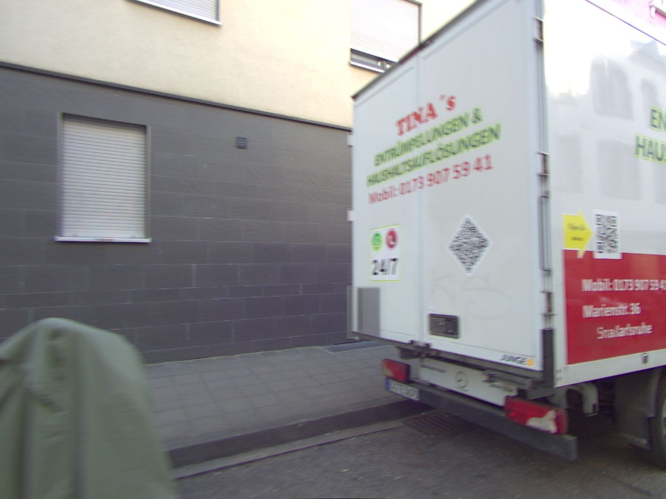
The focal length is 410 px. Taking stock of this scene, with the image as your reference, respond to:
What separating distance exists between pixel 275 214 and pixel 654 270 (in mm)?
4464

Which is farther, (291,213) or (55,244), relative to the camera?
(291,213)

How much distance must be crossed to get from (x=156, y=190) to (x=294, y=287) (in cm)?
225

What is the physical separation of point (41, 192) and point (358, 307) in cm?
374

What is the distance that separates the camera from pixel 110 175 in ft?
16.7

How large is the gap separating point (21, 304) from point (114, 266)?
3.17 ft

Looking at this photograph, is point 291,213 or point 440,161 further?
point 291,213

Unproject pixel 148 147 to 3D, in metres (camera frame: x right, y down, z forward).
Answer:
(-2.30, -1.22, 5.18)

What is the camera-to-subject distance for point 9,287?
4.51m

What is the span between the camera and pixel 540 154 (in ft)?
7.40

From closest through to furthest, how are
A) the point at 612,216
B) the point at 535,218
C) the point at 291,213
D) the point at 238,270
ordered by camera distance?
the point at 535,218 → the point at 612,216 → the point at 238,270 → the point at 291,213

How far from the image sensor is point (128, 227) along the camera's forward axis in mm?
5160

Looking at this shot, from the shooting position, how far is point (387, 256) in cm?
351

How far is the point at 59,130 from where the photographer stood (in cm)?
481

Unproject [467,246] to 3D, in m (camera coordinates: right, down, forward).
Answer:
(0.89, -0.02, 2.69)

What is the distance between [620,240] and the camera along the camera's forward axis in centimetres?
262

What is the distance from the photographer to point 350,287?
399cm

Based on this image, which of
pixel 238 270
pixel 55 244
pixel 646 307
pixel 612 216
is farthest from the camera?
pixel 238 270

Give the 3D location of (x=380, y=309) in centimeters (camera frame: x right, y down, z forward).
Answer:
(41, 50, 354)

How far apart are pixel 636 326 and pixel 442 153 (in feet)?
5.57

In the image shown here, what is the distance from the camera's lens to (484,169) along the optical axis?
8.44 ft

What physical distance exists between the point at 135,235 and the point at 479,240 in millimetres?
4285

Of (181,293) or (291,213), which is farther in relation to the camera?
(291,213)
